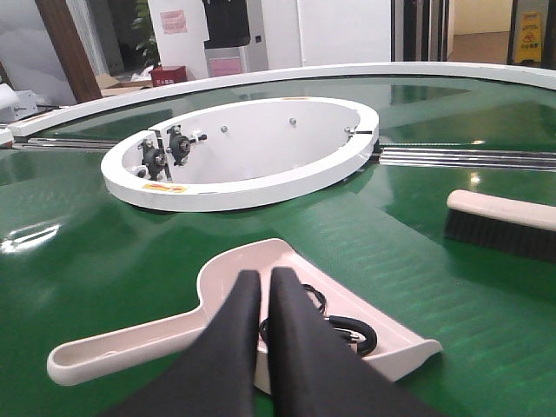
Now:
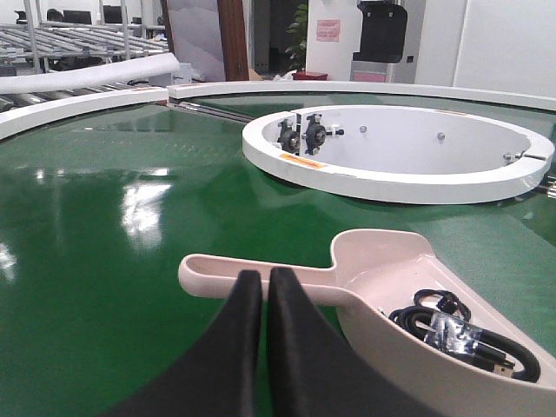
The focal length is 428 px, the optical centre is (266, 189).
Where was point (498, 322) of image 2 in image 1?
[347, 300]
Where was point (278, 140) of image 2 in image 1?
[142, 162]
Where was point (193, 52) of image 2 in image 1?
[30, 76]
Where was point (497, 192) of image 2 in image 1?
[340, 172]
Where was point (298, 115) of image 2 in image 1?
[156, 131]
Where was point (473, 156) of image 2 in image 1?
[323, 134]
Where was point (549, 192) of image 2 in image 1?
[380, 159]
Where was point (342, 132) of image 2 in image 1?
[205, 137]
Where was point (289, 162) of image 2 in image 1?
[153, 191]
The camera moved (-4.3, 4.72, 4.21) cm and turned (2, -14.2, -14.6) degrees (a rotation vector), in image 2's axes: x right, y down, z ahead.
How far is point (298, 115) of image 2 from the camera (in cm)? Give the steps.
Match in image 1: (156, 131)
Lens distortion: small
With the camera's turn undone = (156, 131) rotated by (-2, 14.2, 14.6) degrees = (279, 136)
Disparity in y = 136 - 115 = 21 px
Pixels from centre = 136 - 189 = -53 px
Depth = (focal length * move down - pixels from centre * move ahead) / disparity = (428 * 4.72 - (-53) * 4.21) / 21 = (2020.16 - (-223.13)) / 21 = 2243.29 / 21 = 106.8 cm
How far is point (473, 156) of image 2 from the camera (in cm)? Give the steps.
Match in image 1: (323, 134)
Lens distortion: small
With the camera's turn undone = (323, 134) rotated by (-2, 14.2, 14.6) degrees = (447, 177)
Disparity in x = 447 - 473 = -26 px
Pixels from centre = 447 - 266 = 181 px
Depth = (focal length * move right - pixels from centre * move ahead) / disparity = (428 * (-4.3) - 181 * 4.21) / (-26) = (-1840.4 - 762.01) / (-26) = -2602.41 / (-26) = 100.1 cm
